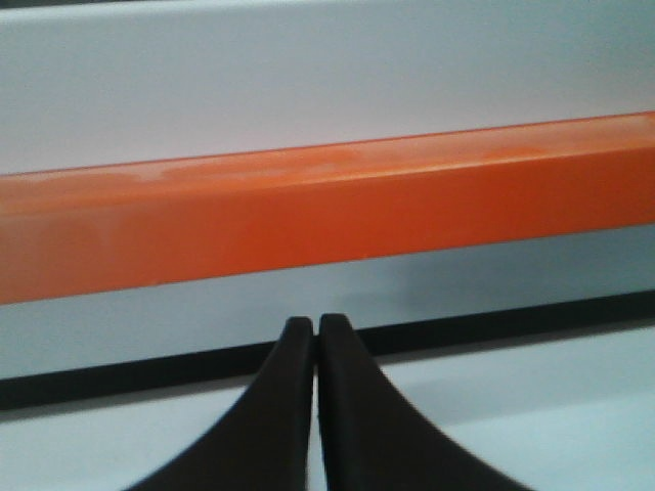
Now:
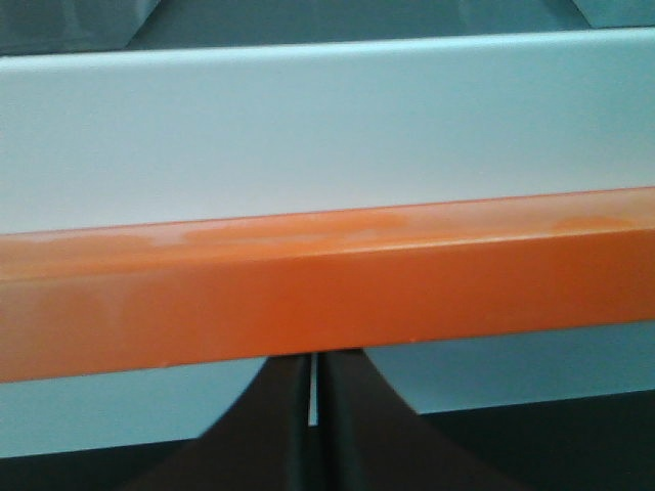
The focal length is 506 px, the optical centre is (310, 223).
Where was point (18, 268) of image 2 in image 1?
[24, 204]
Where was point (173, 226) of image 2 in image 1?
[156, 165]
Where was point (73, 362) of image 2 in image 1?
[78, 282]
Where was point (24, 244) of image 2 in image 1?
[25, 184]
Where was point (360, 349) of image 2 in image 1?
on the gripper
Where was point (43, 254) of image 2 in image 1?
[44, 191]
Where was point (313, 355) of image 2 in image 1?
on the gripper
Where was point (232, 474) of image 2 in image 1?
on the gripper
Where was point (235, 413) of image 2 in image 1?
on the gripper
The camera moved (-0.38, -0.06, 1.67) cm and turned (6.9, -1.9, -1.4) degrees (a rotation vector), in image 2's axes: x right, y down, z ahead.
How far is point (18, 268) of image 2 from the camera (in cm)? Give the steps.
Match in image 1: (24, 204)
Lens distortion: small
Without the rotation = (24, 204) rotated by (-6.9, 1.9, 1.4) degrees = (45, 258)
Shift in x = 45 - 18 = 27 px
Pixels from centre = 45 - 310 = -265 px
Depth = (focal length · move right - pixels from centre · move ahead) / shift = (506 · (-0.38) - (-265) · 1.67) / 27 = (-192.28 - (-442.55)) / 27 = 250.27 / 27 = 9.3 cm
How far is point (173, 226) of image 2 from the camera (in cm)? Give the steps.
Match in image 1: (156, 165)
Lens distortion: small
Without the rotation = (156, 165) rotated by (-6.9, 1.9, 1.4) degrees = (176, 223)
Shift in x = 176 - 173 = 3 px, too small to triangulate
Depth by eye ≈ 10.7 cm
